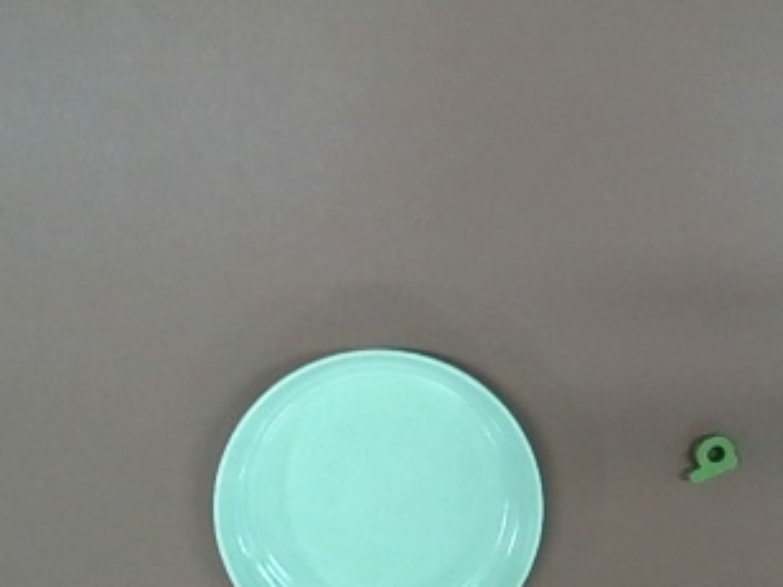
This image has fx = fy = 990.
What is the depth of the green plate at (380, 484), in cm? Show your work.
Actual size ~ 20.0 cm
Edges: (214, 508), (542, 508)
Size in pixels = 542 - 214 = 328 px
Distance from the camera = focal length * actual size / size in pixels = 990 * 20.0 / 328 = 60.4 cm
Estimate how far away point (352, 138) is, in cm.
59.9
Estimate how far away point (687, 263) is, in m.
0.619
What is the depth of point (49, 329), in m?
0.602
